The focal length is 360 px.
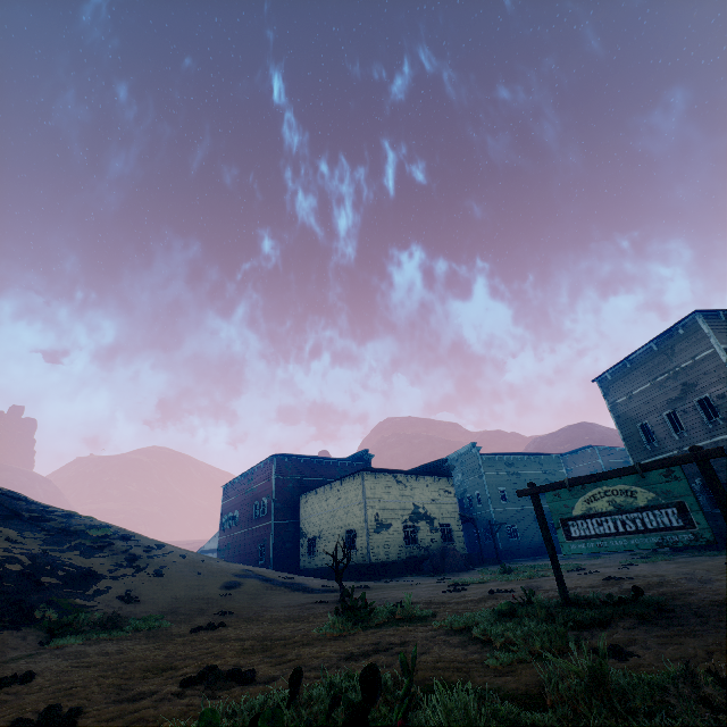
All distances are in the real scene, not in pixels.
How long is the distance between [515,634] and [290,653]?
3.27 m

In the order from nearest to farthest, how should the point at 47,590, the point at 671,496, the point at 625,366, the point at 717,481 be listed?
the point at 717,481 < the point at 671,496 < the point at 47,590 < the point at 625,366

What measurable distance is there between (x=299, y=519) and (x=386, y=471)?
1203cm

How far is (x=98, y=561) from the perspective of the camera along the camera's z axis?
15430mm

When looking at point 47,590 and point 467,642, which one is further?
point 47,590

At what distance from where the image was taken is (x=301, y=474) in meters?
36.9

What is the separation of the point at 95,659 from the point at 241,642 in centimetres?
249

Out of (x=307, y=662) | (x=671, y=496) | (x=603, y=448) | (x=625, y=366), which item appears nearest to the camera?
(x=307, y=662)

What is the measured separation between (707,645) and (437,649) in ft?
9.74

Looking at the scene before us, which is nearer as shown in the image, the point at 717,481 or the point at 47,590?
the point at 717,481

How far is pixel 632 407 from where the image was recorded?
76.1 ft

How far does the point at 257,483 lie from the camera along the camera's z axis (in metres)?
38.0

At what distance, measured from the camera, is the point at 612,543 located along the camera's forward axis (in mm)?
6320

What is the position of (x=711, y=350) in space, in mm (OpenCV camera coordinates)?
(17660, -663, 18438)

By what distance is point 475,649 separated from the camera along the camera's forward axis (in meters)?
4.75

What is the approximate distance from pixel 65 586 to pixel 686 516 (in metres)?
17.1

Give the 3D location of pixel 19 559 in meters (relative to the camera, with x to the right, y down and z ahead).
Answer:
(-11.54, 6.58, 12.21)

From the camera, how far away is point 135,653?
656cm

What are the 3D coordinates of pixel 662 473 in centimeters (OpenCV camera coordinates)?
(492, 180, 598)

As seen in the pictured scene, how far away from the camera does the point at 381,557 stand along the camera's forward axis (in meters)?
25.2

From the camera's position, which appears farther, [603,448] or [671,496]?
[603,448]

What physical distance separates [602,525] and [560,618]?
8.55 ft

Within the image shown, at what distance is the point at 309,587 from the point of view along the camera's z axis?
52.4 feet
